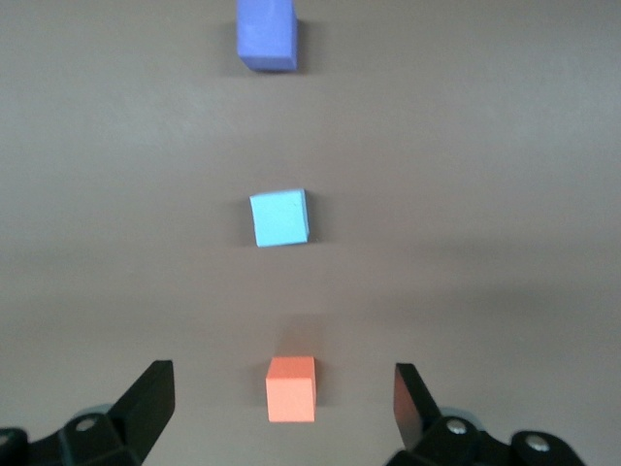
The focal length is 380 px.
How far is it from pixel (571, 227) over to pixel (247, 29)?
A. 47 cm
B. 200 cm
C. 97 cm
D. 414 cm
A
How far is it from pixel (252, 273) over to pixel (101, 373)?
A. 46 cm
B. 28 cm
B
How far is it from pixel (114, 410) over to pixel (503, 347)?
A. 26 cm
B. 53 cm
C. 13 cm
D. 109 cm
B
